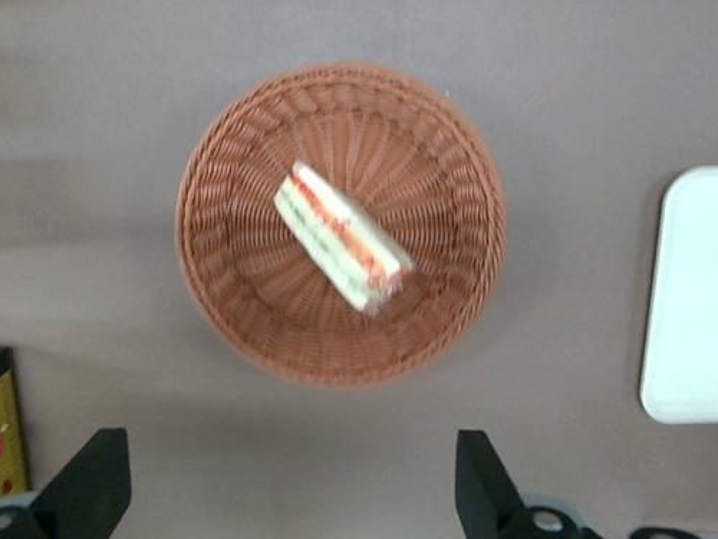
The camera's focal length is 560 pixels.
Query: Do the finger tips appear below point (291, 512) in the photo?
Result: No.
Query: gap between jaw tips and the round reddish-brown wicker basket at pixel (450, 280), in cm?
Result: The fingertips are 39.0cm from the round reddish-brown wicker basket at pixel (450, 280).
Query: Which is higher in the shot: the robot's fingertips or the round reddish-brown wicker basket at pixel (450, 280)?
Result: The round reddish-brown wicker basket at pixel (450, 280) is higher in the shot.
